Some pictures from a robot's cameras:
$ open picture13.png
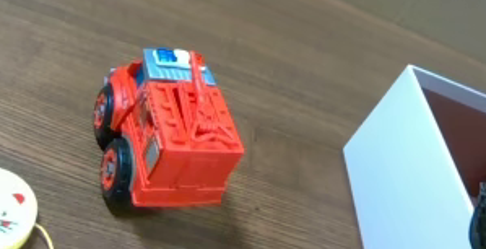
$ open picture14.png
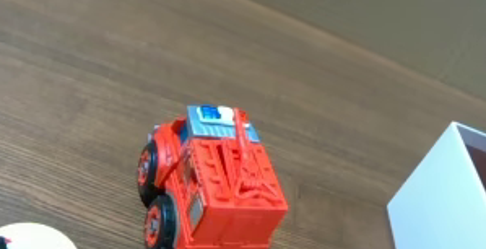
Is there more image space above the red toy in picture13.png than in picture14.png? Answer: No.
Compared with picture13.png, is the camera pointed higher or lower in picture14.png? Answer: Higher.
